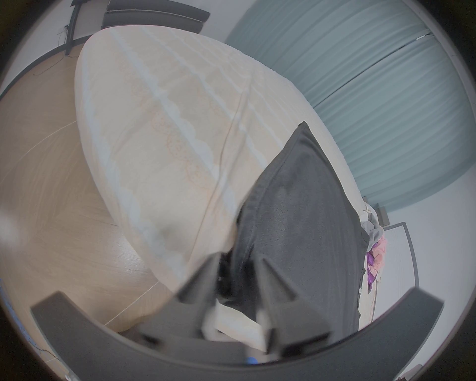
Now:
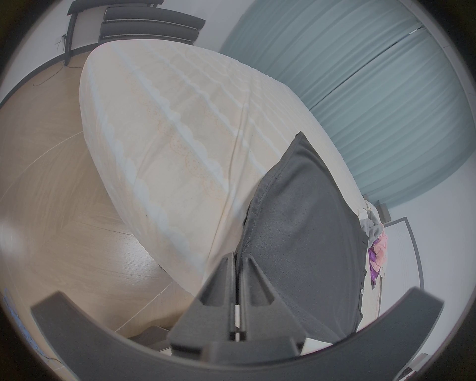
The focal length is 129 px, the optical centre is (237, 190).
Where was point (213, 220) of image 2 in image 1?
[196, 213]
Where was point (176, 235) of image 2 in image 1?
[149, 230]
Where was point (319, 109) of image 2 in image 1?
[322, 107]
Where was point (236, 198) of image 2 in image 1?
[227, 188]
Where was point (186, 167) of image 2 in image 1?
[167, 147]
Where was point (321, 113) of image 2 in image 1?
[323, 112]
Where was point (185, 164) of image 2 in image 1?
[167, 144]
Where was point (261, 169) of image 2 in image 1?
[259, 157]
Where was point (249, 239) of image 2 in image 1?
[240, 239]
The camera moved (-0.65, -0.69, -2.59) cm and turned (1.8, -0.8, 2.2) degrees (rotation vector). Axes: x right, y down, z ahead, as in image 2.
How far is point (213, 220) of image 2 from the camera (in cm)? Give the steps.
Same point in image 1: (196, 213)
Lens distortion: small
Corrected for the turn = (196, 213) rotated by (-1.8, 0.8, -2.2) degrees = (199, 219)
Disparity in x = 199 − 213 = -14 px
Pixels from centre = 199 − 237 = -38 px
Depth = (focal length × move right − pixels from centre × move ahead) ÷ disparity = (129 × (-0.65) − (-38) × (-2.59)) ÷ (-14) = (-83.85 − 98.42) ÷ (-14) = -182.27 ÷ (-14) = 13.0 cm
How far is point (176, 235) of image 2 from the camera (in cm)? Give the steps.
Same point in image 1: (149, 230)
Lens distortion: too large to triangulate
Depth by eye ≈ 10.5 cm
